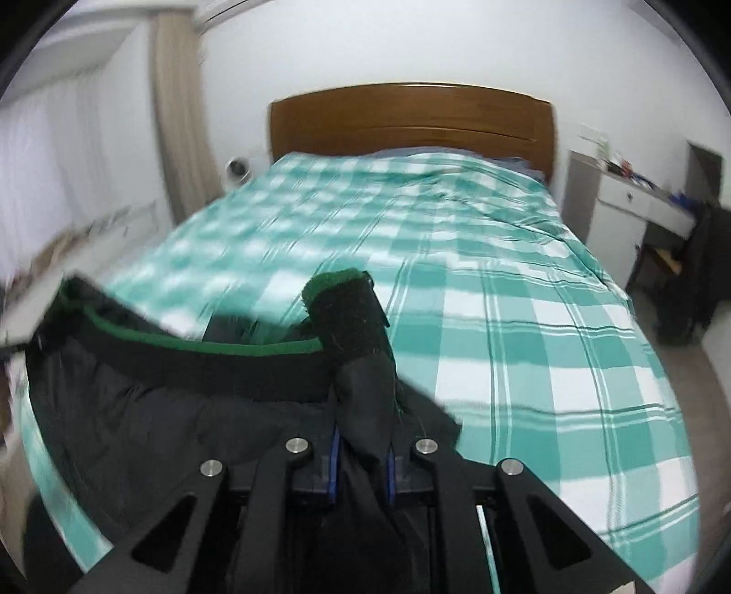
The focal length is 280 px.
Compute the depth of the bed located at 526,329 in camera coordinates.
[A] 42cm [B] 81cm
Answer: A
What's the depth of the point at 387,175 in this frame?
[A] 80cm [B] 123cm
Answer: B
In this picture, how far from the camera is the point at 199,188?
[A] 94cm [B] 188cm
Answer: B
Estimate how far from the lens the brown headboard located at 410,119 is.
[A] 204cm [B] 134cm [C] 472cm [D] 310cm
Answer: B
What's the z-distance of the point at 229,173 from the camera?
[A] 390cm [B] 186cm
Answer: B
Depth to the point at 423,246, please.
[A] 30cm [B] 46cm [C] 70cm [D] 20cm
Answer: C
